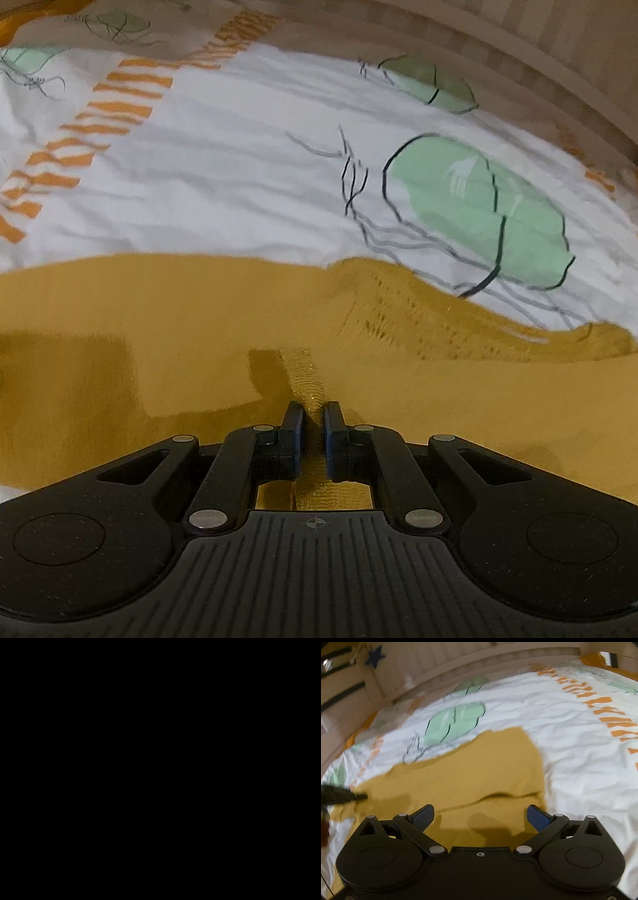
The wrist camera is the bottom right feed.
Between the sheet at 568,753 and the point at 433,693, the one lying at greater depth is the point at 433,693.
The distance from the camera to the point at 525,661 is 774 mm.
Seen from the camera, the point at 580,741 lies at a depth of 191 mm.
The depth of the point at 572,812 is 126 mm.
Looking through the camera, the point at 572,732 is about 212 mm away.
